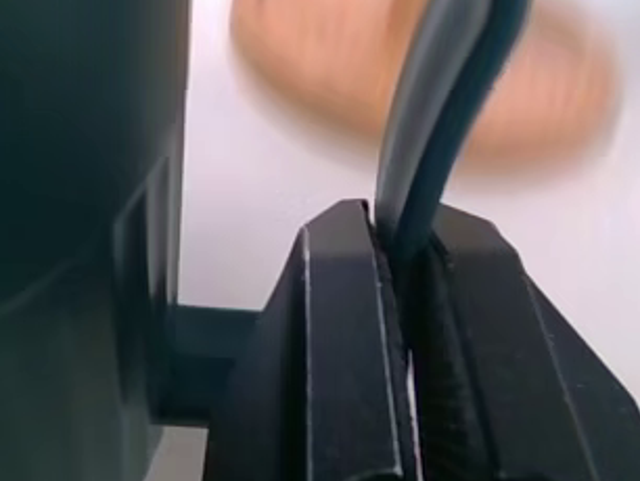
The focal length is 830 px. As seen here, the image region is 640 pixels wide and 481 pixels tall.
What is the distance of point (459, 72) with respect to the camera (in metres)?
0.068

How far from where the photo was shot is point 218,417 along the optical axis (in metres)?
0.065

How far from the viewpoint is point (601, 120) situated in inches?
10.63

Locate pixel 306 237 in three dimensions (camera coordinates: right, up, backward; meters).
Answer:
(-0.001, 0.000, -0.079)

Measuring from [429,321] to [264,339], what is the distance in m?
0.014

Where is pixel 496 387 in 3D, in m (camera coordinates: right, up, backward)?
(0.013, -0.011, -0.064)

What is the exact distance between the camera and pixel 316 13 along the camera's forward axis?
0.844 feet

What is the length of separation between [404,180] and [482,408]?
0.023 metres

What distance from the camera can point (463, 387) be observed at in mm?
64

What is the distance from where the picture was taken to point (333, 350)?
0.066 metres

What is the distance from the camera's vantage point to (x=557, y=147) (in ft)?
0.834

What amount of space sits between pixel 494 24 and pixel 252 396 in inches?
1.37

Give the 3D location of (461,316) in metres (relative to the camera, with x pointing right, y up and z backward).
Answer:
(0.012, -0.006, -0.069)

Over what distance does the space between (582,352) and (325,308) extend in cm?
2.1

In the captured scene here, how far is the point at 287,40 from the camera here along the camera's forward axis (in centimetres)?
25.0

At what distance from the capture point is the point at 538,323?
0.225 ft
